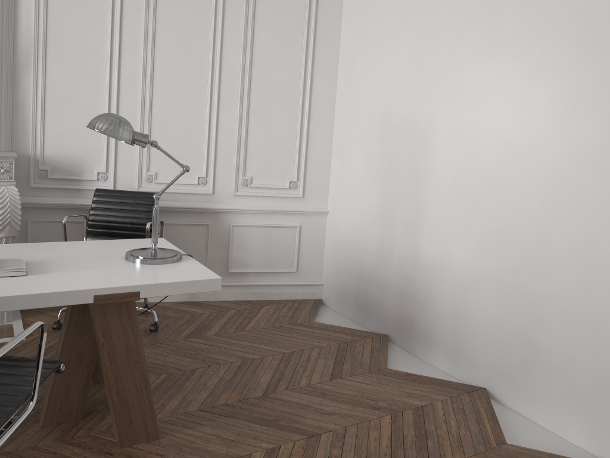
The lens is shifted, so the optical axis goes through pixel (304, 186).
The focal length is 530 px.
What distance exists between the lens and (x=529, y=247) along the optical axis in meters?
2.88

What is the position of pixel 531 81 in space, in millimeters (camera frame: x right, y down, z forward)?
(1242, -570, 2886)

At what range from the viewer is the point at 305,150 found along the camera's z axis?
4.46 meters

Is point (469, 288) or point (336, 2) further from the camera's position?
point (336, 2)

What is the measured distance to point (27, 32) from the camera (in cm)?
380

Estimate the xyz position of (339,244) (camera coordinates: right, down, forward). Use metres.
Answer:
(0.29, 0.48, 4.40)

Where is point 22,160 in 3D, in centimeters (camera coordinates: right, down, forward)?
(-208, -19, 388)

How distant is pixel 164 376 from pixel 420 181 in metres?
2.03

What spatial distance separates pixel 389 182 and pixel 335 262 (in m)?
0.95

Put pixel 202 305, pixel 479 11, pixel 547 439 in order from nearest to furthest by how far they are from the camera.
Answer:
1. pixel 547 439
2. pixel 479 11
3. pixel 202 305

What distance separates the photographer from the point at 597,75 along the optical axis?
2.58 metres

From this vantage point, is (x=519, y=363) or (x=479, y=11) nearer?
(x=519, y=363)

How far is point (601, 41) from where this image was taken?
2.56 metres

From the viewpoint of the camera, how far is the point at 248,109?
4282 mm

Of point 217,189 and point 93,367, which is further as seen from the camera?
point 217,189

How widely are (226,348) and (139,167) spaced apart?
1.58m

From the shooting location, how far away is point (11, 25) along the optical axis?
3.75 metres

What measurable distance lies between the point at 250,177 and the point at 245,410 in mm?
2072

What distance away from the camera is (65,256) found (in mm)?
2531

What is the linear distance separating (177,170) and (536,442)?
119 inches

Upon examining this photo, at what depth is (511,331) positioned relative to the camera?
9.76 feet

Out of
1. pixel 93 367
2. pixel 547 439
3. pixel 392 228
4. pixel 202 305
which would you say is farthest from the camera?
pixel 202 305

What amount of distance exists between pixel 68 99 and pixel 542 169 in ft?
10.7
